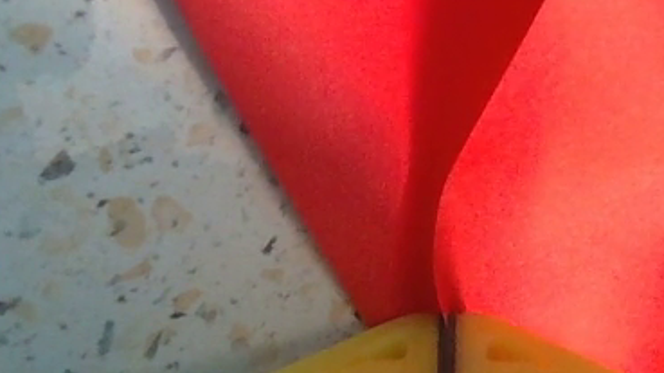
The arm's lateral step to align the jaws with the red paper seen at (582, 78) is 1.9 cm right.
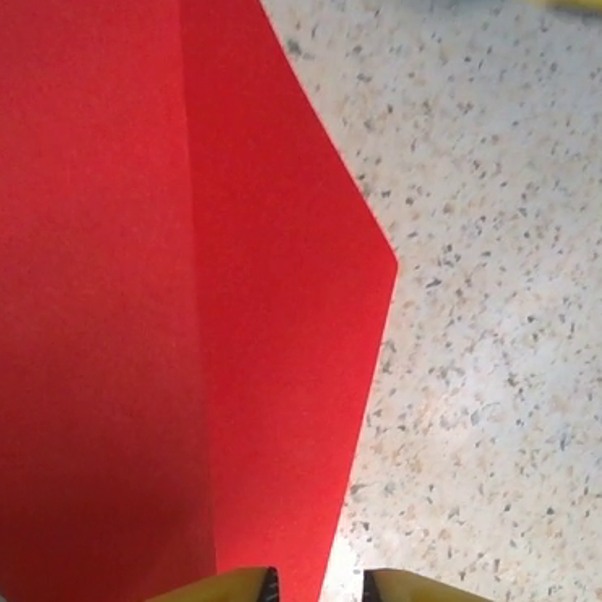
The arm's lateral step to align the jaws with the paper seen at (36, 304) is 5.2 cm left.
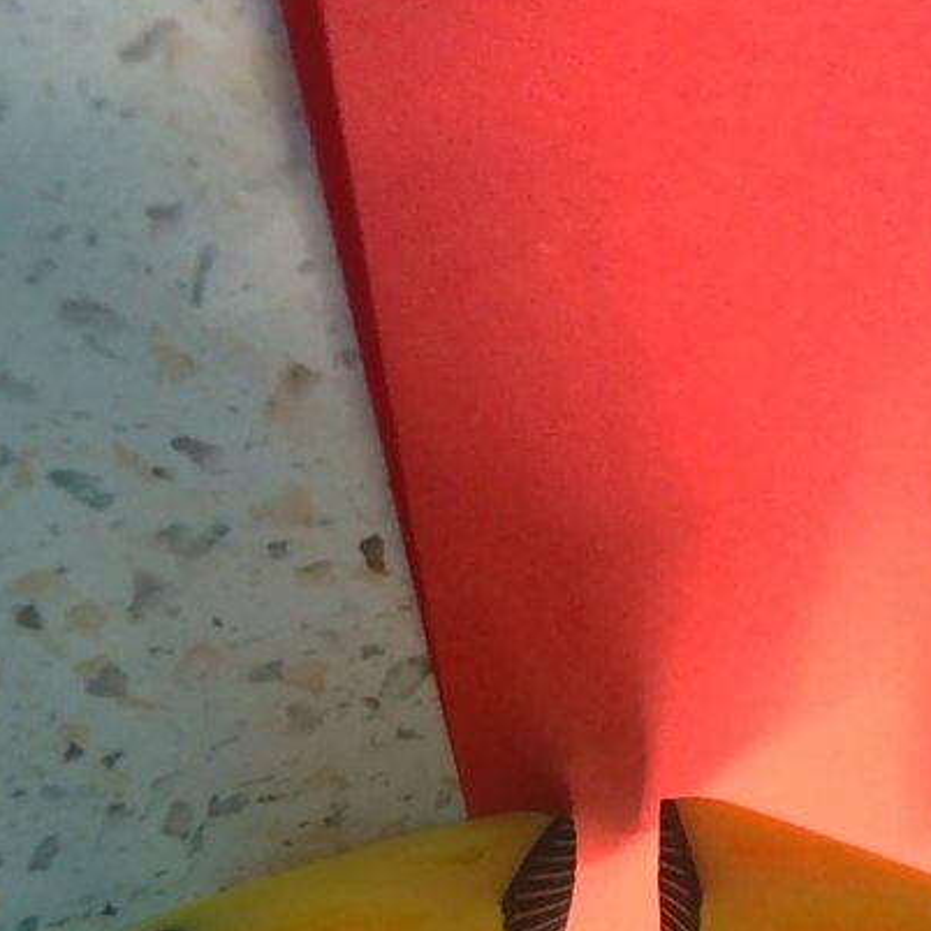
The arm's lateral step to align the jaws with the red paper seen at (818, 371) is 2.0 cm right.
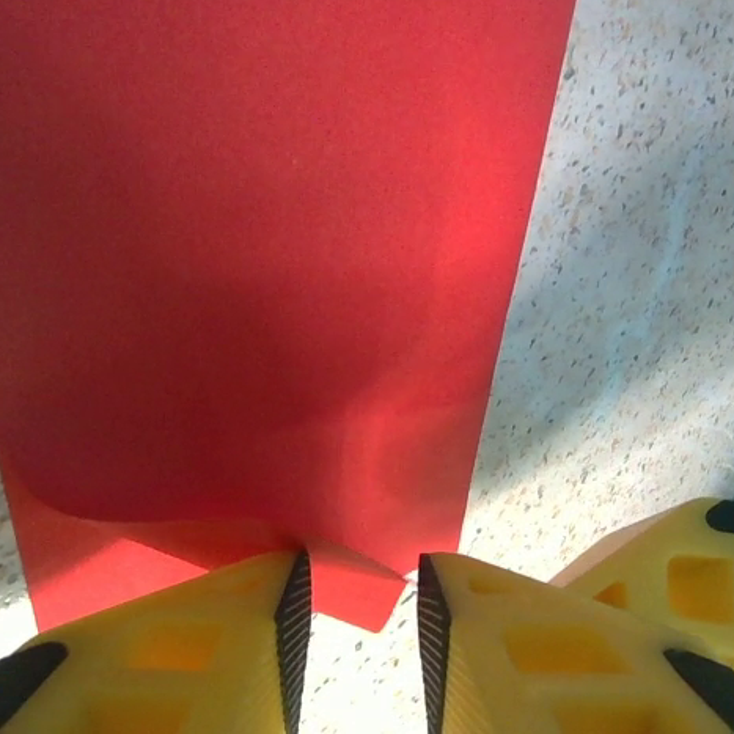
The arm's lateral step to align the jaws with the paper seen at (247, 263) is 1.8 cm left.
